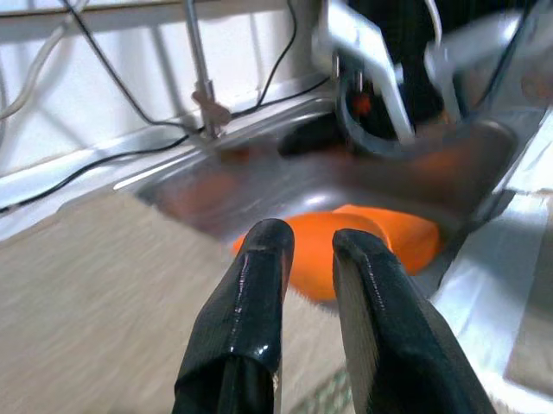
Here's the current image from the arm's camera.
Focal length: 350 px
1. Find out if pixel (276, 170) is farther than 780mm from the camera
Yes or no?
no
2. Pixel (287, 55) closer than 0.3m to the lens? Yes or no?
no
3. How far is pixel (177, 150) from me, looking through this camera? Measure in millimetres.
About 495mm from the camera.
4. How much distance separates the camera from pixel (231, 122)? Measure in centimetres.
58.0cm.
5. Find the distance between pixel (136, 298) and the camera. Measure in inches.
I'd estimate 9.1in.
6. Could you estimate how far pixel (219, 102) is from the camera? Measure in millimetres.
I'd estimate 608mm.
